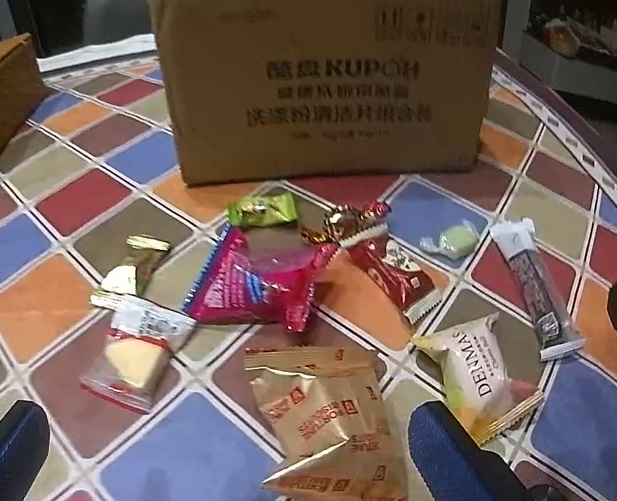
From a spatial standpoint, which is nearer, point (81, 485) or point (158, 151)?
point (81, 485)

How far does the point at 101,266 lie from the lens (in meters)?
0.26

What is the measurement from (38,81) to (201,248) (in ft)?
1.33

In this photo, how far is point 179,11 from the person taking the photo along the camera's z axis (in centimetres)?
22.1

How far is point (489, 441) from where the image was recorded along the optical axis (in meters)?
0.18

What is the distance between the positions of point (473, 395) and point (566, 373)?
0.08 metres

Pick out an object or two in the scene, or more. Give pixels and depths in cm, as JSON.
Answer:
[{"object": "gold packet", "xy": [330, 430], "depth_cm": 15.2}, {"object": "open cardboard box", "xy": [326, 75], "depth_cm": 26.6}, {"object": "white packet", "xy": [479, 373], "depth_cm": 18.2}, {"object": "magenta packet", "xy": [259, 284], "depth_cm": 21.2}, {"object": "long dark bar", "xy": [536, 288], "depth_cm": 23.6}]

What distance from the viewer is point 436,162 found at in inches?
12.90

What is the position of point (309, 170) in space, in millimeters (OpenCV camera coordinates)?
(1, -59, 320)

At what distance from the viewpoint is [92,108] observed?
43.9 centimetres

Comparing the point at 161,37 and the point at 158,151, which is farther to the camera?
the point at 158,151

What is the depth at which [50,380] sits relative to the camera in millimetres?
196

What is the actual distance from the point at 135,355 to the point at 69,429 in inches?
2.05

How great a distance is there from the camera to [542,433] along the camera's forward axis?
0.608ft

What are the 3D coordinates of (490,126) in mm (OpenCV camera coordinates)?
(190, -126, 408)

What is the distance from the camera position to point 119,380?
0.19 meters

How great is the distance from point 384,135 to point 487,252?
108 millimetres
